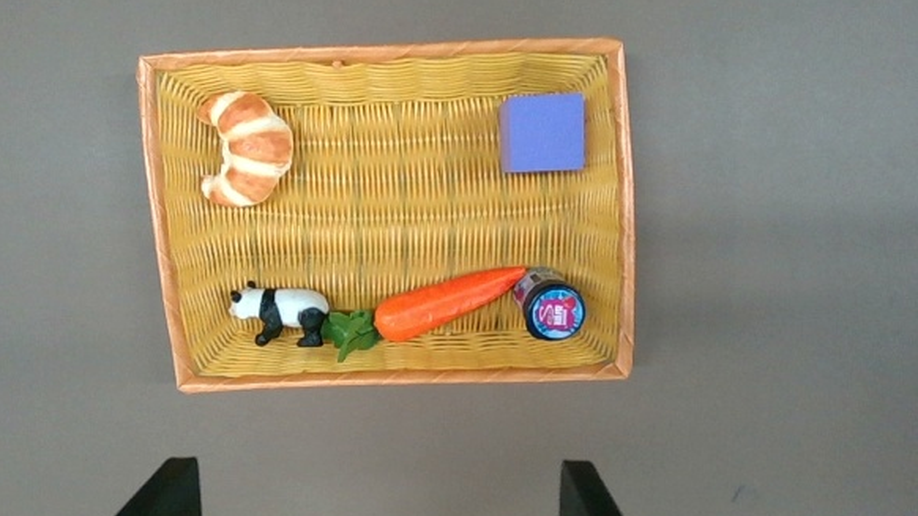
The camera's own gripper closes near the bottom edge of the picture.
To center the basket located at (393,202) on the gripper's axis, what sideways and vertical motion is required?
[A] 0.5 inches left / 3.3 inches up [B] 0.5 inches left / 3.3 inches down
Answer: A
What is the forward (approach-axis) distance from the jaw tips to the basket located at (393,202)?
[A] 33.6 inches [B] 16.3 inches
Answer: B
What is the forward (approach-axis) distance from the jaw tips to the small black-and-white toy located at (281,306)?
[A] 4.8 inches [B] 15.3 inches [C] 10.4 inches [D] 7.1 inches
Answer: B
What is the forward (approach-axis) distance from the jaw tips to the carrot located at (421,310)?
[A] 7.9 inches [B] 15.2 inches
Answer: B
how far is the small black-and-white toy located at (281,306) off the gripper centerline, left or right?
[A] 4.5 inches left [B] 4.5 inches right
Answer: A
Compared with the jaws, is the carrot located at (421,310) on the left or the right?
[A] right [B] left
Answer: A
